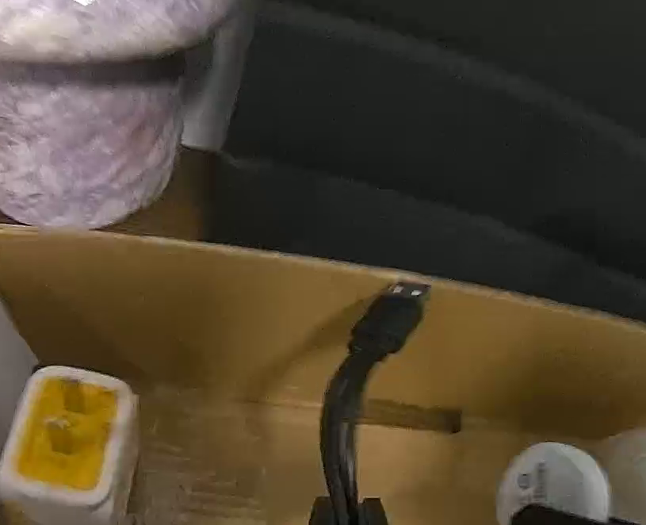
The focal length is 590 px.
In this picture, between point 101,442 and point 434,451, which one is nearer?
point 101,442

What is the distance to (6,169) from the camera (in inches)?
9.21

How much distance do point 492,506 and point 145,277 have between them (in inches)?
6.07

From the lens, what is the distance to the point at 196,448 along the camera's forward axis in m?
0.197

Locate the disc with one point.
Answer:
[554, 484]

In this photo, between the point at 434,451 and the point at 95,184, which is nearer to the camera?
the point at 434,451

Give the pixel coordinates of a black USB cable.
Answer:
[348, 420]

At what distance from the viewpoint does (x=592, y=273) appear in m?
0.245

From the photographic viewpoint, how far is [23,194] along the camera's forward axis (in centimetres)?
24.0

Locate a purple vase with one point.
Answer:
[78, 71]

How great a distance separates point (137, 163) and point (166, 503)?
147 mm

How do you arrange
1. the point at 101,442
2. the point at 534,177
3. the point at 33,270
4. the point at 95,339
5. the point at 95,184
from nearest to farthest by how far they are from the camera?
the point at 101,442 < the point at 33,270 < the point at 95,339 < the point at 534,177 < the point at 95,184

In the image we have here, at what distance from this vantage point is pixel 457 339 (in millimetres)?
202

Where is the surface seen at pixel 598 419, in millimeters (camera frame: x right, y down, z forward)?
(124, 67, 239)

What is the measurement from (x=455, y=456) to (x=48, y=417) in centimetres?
15.4

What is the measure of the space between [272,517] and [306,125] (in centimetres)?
14.0

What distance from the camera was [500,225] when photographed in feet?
0.780

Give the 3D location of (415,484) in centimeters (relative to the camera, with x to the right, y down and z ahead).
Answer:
(3.5, 8.2, 20.9)

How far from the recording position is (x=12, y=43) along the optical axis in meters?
0.177

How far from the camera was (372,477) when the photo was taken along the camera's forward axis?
8.14 inches
